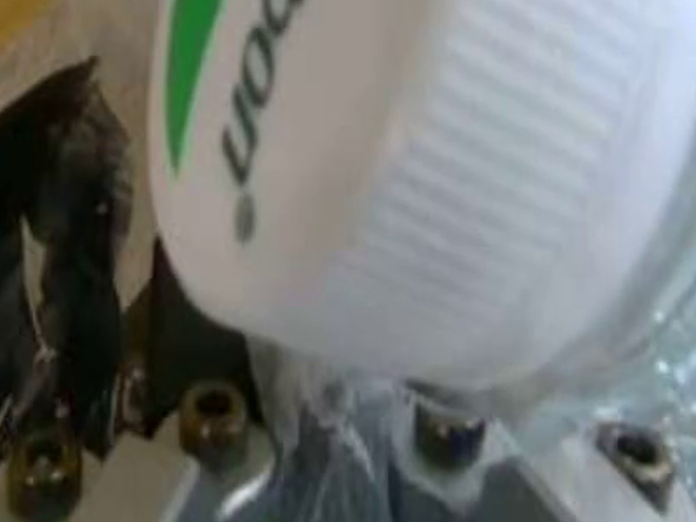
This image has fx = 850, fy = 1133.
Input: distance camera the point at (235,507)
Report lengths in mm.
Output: around 101 mm
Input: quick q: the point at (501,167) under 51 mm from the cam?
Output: no
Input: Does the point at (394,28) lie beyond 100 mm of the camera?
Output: no
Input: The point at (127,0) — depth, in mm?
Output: around 138 mm
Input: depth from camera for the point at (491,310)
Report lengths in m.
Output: around 0.093 m
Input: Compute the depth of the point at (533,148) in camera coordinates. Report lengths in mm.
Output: around 85 mm
